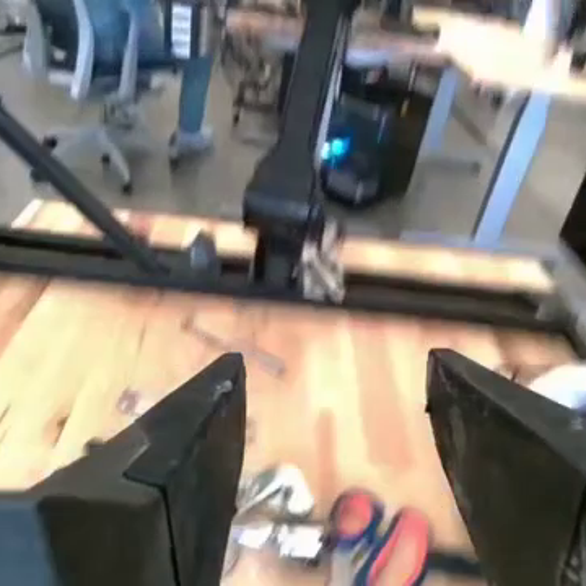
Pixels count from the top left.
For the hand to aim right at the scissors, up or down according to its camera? Shift down.
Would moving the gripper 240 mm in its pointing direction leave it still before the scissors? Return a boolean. False
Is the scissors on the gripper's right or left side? Confirmed: right.
